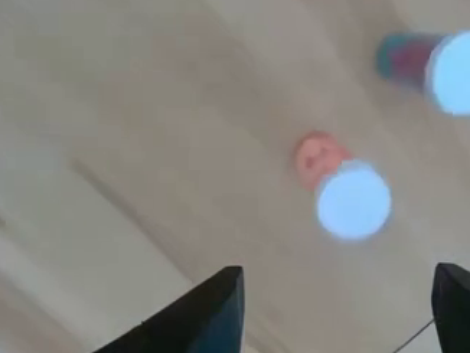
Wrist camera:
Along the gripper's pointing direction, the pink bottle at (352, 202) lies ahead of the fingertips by 5.5 cm.
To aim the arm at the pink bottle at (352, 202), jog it 0.9 cm right and 0.0 cm up.
